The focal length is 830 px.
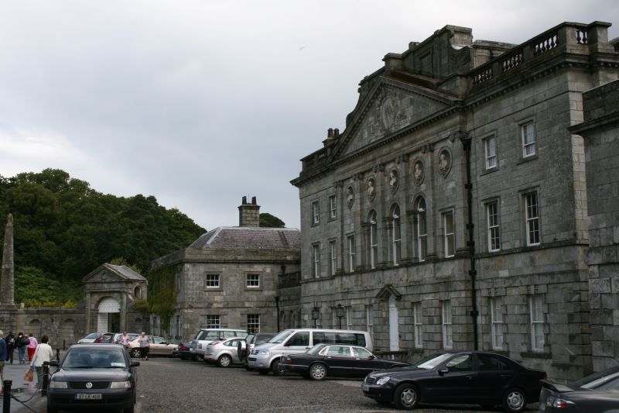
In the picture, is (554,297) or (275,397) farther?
(554,297)

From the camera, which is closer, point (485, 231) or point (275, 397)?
point (275, 397)

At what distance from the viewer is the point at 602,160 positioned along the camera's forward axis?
21203mm

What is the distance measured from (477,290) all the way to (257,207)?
34.6 meters

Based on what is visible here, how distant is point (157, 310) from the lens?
58688 millimetres

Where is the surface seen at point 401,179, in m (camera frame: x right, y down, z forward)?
(4.23, -1.25, 38.12)

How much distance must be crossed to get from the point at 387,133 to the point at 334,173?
7.03m

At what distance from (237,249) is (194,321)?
18.8ft

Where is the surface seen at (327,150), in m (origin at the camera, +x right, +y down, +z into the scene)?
(1.04, -3.18, 47.22)

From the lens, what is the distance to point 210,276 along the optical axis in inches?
2222

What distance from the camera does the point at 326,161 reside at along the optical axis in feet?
152

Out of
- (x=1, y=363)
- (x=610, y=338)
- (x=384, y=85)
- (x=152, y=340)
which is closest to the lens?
(x=610, y=338)

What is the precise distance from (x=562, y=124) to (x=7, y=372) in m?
24.3

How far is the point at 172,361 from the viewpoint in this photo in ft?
143

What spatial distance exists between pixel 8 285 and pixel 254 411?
47448 mm

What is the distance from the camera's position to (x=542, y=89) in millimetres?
28891

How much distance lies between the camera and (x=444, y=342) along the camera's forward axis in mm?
34219

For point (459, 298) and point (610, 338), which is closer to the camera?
point (610, 338)

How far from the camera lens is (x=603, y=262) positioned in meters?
20.8

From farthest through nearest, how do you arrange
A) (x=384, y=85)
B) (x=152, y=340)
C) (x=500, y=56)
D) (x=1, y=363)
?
(x=152, y=340) > (x=384, y=85) > (x=500, y=56) > (x=1, y=363)

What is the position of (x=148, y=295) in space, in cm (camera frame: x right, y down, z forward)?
(-1246, 691, 6412)

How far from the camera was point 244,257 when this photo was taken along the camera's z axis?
56.8 metres

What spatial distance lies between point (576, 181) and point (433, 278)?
952 cm
